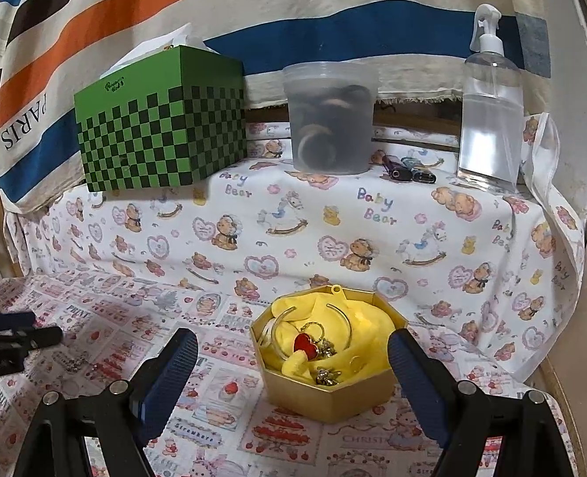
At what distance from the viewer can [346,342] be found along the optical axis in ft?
0.698

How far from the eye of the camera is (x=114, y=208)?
0.961ft

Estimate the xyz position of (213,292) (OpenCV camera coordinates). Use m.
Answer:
(-0.096, 0.064, 0.309)

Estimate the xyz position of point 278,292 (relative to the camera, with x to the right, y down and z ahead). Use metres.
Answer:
(-0.017, 0.058, 0.291)

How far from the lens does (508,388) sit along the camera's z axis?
0.164 meters

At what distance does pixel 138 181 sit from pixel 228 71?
6.21 inches

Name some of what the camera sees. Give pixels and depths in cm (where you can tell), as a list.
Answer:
- pump bottle (492,110): 19.8 cm
- red heart pendant (305,342): 21.5 cm
- clear plastic tub (331,119)
- striped cloth (117,13)
- green checkered tissue box (161,132): 21.4 cm
- gold hexagonal box (329,397): 14.6 cm

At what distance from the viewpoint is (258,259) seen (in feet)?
0.893

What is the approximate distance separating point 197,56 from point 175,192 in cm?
14.4

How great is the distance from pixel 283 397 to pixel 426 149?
307 mm

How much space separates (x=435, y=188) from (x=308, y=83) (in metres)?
0.144

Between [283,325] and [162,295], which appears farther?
[162,295]

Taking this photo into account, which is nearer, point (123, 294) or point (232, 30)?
point (232, 30)

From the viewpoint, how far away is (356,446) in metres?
0.139

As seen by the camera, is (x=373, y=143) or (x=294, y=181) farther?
(x=373, y=143)

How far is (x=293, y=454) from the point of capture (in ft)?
0.450

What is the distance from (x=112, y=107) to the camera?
21.0 cm

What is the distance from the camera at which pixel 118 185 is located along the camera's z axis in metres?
0.254
